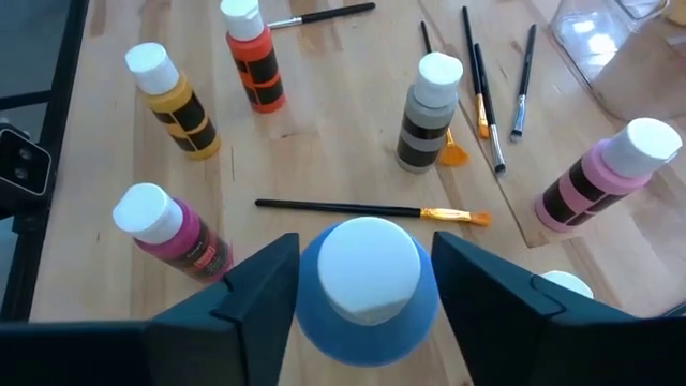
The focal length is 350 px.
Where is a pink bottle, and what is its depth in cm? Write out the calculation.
Location: (613, 171)
Edges: (537, 216), (674, 130)
Size in pixels = √((674 − 537)² + (216 − 130)²) = 162 px
Physical size ≈ 9.9 cm
Depth = focal length × physical size / size in pixels = 350 × 9.9 / 162 = 21.4 cm
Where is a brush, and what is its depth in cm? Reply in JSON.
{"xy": [448, 214], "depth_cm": 26.5}
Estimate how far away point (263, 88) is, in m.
0.296
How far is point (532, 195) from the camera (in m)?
0.275
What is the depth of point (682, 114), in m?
0.301
